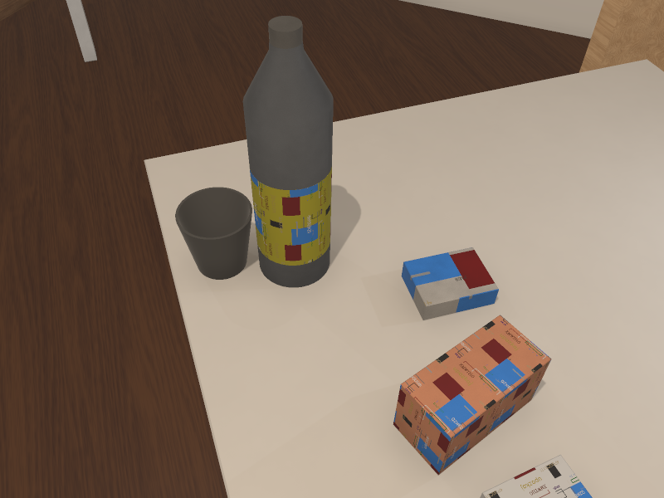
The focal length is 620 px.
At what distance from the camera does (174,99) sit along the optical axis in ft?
8.746

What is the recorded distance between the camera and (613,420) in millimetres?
631

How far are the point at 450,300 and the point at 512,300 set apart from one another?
3.48 inches

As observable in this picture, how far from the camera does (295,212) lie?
0.653 m

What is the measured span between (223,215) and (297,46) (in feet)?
0.892

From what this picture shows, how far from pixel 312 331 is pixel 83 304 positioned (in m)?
1.412

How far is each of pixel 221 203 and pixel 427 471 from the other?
0.384m

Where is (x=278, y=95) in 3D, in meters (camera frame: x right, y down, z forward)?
(-0.049, -0.140, 0.565)

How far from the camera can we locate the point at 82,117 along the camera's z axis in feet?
8.410

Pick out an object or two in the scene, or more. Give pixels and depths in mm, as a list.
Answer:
- cup [216,222]: 766 mm
- bottle [290,159]: 602 mm
- box [449,283]: 716 mm

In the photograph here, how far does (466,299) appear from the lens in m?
0.707

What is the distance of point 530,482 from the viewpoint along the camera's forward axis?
0.555 metres

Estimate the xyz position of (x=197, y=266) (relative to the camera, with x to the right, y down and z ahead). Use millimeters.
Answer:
(-162, 22, 749)

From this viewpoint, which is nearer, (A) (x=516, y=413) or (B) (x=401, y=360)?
(A) (x=516, y=413)

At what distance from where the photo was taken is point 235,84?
2.754 m

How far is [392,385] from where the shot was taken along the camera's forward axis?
654 millimetres

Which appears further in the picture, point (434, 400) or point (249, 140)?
point (249, 140)

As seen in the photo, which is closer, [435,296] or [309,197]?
[309,197]
